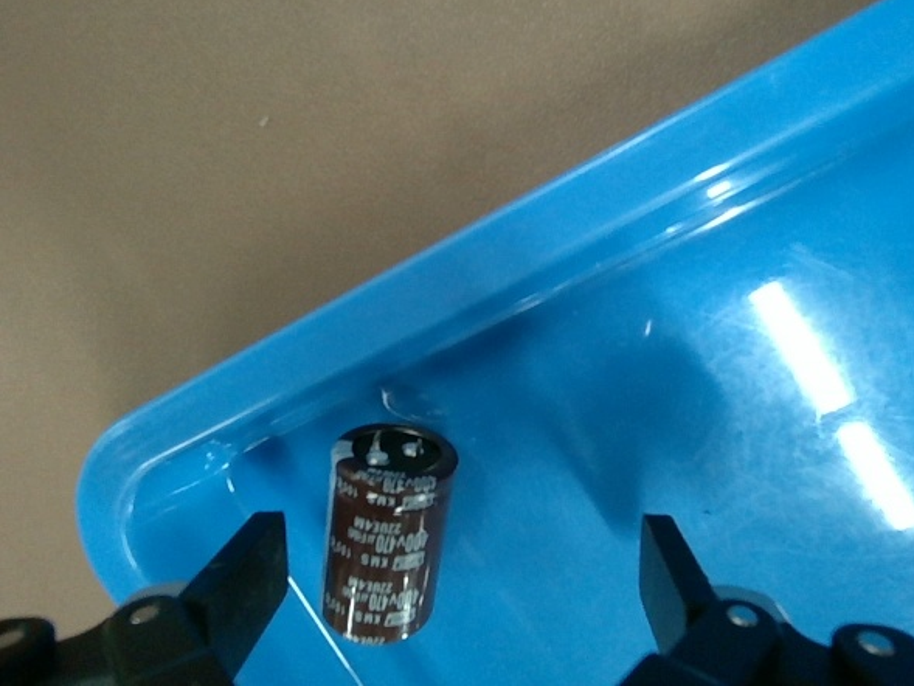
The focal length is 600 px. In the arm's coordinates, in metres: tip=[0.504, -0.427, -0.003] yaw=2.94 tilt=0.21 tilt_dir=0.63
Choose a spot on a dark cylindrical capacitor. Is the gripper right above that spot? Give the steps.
Dark cylindrical capacitor: pixel (390, 531)
Going straight down, the gripper lands at: (464, 544)
Gap right in the picture ≈ -0.011 m
Gap up in the picture ≈ 0.021 m
Picture right, in the arm's axes = (cos(yaw), sin(yaw)) = (cos(2.94), sin(2.94)) = (-0.980, 0.200)
Picture up, in the arm's axes = (-sin(yaw), cos(yaw)) = (-0.200, -0.980)
Move = gap right × picture right + gap up × picture up = -0.011 × (-0.980, 0.200) + 0.021 × (-0.200, -0.980) = (0.007, -0.023) m
New position = tip + move = (0.504, -0.427) + (0.007, -0.023) = (0.511, -0.450) m
Distance to move = √(0.007² + (-0.023)²) = 0.024 m
Lined up (within 0.02 m)? 0.024 ≥ 0.02, so no
